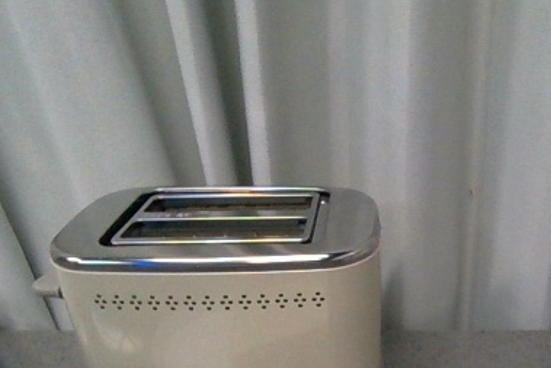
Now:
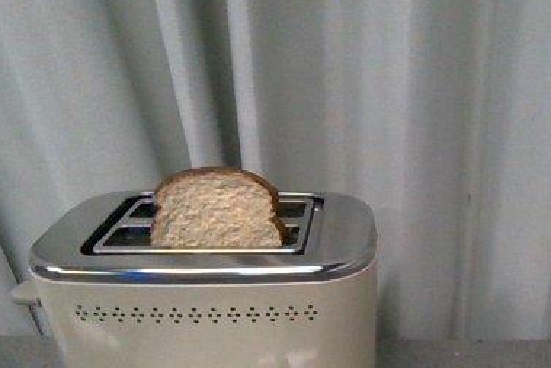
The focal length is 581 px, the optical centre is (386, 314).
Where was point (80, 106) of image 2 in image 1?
[95, 107]
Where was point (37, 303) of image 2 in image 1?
[57, 294]
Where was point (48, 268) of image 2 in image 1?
[69, 259]
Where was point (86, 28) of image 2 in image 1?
[101, 32]
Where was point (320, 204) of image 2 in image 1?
[326, 197]
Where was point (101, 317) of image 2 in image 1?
[119, 305]
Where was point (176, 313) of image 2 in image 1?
[190, 300]
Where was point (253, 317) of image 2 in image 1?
[263, 304]
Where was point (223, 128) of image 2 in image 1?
[231, 127]
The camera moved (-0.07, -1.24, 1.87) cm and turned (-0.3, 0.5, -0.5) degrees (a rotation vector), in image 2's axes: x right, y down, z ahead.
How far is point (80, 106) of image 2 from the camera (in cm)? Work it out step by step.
Match in image 1: (95, 107)
Lens distortion: small
With the camera's turn undone = (95, 107) rotated by (0.3, -0.5, 0.5) degrees = (90, 100)
Parallax in x = 90 − 80 = 10 px
Pixels from centre = 90 − 386 = -296 px
Depth = (focal length × move right − pixels from centre × move ahead) / parallax = (581 × (-0.07) − (-296) × 1.87) / 10 = (-40.67 − (-553.52)) / 10 = 512.85 / 10 = 51.3 cm
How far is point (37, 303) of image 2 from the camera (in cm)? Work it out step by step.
Match in image 1: (57, 294)
Lens distortion: small
With the camera's turn undone = (57, 294) rotated by (0.3, -0.5, 0.5) degrees = (50, 288)
Parallax in y = 288 − 303 = -15 px
Pixels from centre = 288 − 314 = -26 px
Depth = (focal length × move down − pixels from centre × move ahead) / parallax = (581 × (-1.24) − (-26) × 1.87) / (-15) = (-720.44 − (-48.62)) / (-15) = -671.82 / (-15) = 44.8 cm
